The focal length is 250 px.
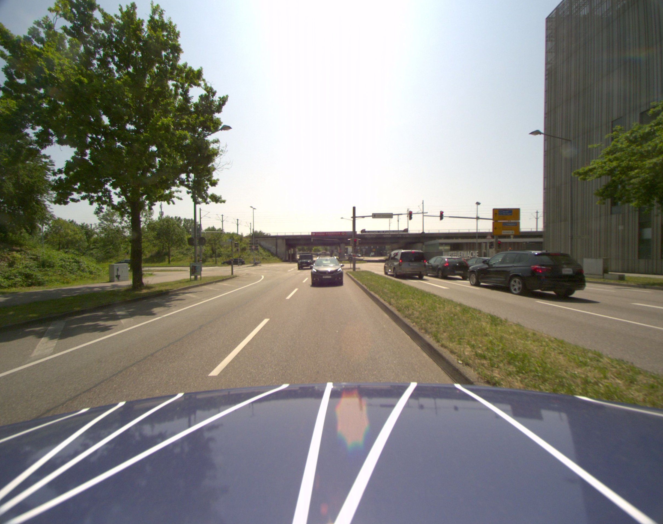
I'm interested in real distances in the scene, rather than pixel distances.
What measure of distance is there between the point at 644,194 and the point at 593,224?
1165cm

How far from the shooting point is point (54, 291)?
11.9m

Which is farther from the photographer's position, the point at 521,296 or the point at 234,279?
the point at 234,279

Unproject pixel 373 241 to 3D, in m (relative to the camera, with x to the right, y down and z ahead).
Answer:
(11.18, -5.58, 66.48)

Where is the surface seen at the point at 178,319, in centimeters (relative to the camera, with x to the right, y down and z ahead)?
(-431, 163, 699)

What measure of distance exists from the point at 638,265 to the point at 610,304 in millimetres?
18055

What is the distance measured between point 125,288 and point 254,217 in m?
31.7

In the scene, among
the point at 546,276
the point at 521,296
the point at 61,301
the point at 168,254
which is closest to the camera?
the point at 546,276

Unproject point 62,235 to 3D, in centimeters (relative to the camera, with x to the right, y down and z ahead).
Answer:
(-3544, -342, 3236)

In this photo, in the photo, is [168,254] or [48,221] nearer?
[48,221]

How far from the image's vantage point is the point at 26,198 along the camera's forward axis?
15.8 meters

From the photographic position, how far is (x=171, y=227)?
2042 inches

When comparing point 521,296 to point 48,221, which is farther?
point 48,221

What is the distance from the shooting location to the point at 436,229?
62.6 metres

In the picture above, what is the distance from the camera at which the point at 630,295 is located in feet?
34.5

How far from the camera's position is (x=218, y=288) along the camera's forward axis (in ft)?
46.8

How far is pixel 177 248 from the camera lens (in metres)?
65.0

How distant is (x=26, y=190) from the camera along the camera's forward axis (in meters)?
15.9

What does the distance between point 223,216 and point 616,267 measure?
8407 cm

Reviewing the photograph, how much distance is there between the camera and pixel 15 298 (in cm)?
1005

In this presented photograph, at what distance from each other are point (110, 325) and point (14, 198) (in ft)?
53.1

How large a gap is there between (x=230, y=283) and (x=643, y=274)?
99.5 ft

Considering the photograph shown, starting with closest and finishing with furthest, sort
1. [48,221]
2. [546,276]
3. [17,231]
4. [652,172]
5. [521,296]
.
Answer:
1. [546,276]
2. [521,296]
3. [652,172]
4. [17,231]
5. [48,221]
